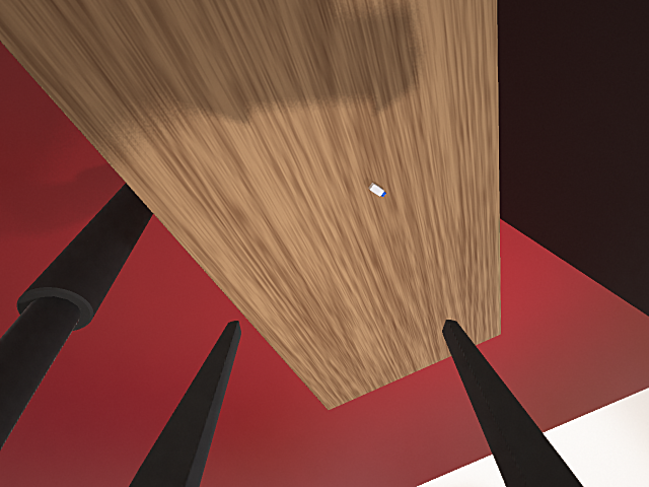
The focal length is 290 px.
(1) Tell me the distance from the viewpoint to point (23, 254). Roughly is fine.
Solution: Along the camera's viewing axis, point (23, 254) is 103 cm out.
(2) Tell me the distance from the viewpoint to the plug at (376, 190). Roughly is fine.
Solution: Along the camera's viewing axis, the plug at (376, 190) is 44 cm out.
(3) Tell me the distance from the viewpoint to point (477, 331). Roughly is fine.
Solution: Along the camera's viewing axis, point (477, 331) is 74 cm out.
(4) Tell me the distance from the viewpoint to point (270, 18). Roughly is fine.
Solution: Along the camera's viewing axis, point (270, 18) is 31 cm out.
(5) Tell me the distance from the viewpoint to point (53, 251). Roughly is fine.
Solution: Along the camera's viewing axis, point (53, 251) is 105 cm out.
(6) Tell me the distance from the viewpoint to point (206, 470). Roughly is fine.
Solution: Along the camera's viewing axis, point (206, 470) is 219 cm out.
